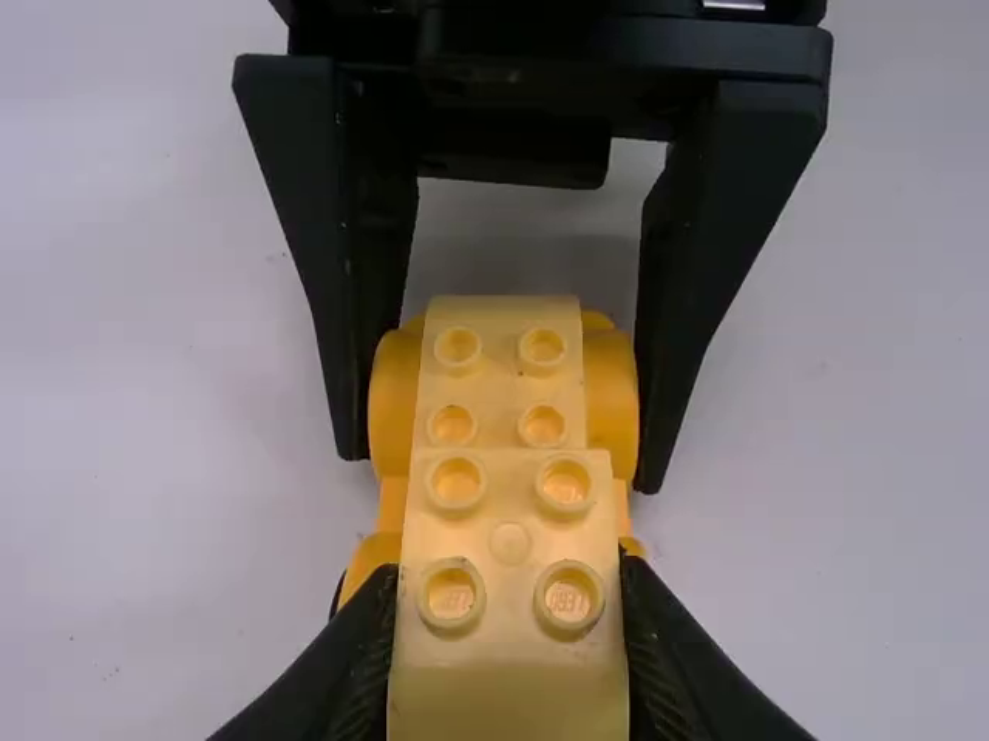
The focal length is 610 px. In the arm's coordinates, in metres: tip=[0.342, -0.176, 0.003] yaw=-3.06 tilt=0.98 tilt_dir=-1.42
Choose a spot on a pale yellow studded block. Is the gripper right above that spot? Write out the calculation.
Pale yellow studded block: pixel (510, 680)
Going straight down, the gripper lands at: (510, 595)
Error right in the image: about 0.001 m
Error up in the image: about -0.012 m
Image right, in the arm's axes = (cos(yaw), sin(yaw)) = (cos(-3.06), sin(-3.06)) = (-0.997, -0.082)
Image up, in the arm's axes = (-sin(yaw), cos(yaw)) = (0.082, -0.997)
Move = error right * image right + error up * image up = 0.001 * (-0.997, -0.082) + (-0.012) * (0.082, -0.997) = (-0.002, 0.012) m
New position = tip + move = (0.342, -0.176) + (-0.002, 0.012) = (0.340, -0.164) m
Length of the move = sqrt((-0.002)^2 + 0.012^2) = 0.012 m
Lined up (within 0.02 m)? 0.012 < 0.02, so yes
